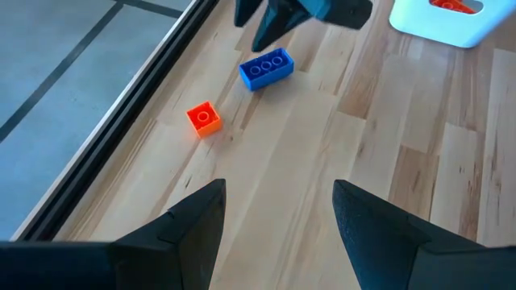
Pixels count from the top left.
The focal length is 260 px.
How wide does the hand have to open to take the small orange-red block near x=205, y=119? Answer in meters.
0.032 meters.
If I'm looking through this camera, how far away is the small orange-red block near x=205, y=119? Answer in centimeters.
31.7 centimeters.
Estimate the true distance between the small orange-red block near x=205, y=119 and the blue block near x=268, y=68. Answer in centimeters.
10.3 centimeters.
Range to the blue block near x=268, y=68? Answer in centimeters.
33.4 centimeters.
